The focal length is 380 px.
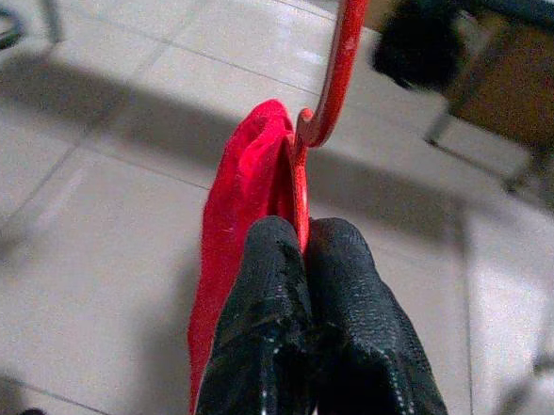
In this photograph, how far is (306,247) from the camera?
0.085 m

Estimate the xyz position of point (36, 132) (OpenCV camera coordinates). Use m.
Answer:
(-0.632, -0.197, 0.985)

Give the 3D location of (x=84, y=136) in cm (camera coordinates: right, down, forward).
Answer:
(-51.5, -18.8, 100.4)

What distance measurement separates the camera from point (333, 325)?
2.36 inches

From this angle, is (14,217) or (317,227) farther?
(14,217)

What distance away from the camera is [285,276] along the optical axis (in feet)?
0.215

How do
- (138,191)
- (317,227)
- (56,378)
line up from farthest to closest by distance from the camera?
(138,191) > (56,378) > (317,227)

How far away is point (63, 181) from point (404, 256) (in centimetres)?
87.3

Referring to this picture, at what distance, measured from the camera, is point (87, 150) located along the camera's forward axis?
983 mm

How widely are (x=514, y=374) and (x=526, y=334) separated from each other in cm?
10.9

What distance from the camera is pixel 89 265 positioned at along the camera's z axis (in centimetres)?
82.3

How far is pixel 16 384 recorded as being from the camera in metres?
0.686

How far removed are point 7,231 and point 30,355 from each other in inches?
11.43

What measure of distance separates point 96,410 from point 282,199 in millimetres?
754

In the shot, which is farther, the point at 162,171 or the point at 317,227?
the point at 162,171

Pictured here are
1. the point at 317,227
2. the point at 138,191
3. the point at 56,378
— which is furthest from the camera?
the point at 138,191

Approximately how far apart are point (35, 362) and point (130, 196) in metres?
0.404

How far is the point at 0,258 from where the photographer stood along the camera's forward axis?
2.631 ft

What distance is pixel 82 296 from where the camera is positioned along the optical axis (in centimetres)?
78.6

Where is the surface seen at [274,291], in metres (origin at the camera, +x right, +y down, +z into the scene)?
(0.000, 0.014, 0.062)

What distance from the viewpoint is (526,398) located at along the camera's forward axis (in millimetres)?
830

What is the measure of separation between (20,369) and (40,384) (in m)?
0.049

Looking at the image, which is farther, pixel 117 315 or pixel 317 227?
pixel 117 315
